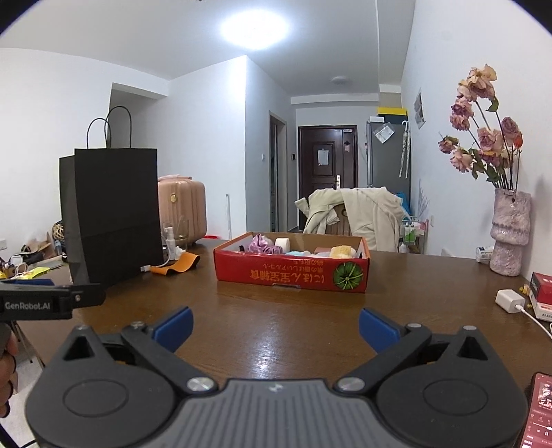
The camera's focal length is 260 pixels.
- Depth to the surface at (368, 65), please.
- 8.9 feet.
- I need to know: is the surface at (278, 146) over 6.6 feet from the camera? Write 1 for yes and 0 for no.
- 1
- i need the depth for the surface at (112, 233)
- Somewhere near 1.7 feet.
- What's the extra depth of the surface at (300, 125) beyond the surface at (393, 74)?
- Just about 6.8 feet.
- From where this photo was taken, how far away is the surface at (370, 70)?
- About 9.3 feet from the camera.
- What's the distance from my viewpoint to the surface at (243, 323)?
- Around 1.3 feet.
- Based on this photo, what's the distance between the surface at (278, 146) and the surface at (112, 233)?
- 13.3 feet
- The surface at (368, 65) is how far from the surface at (393, 74)?
- Best guess: 1.2 feet.
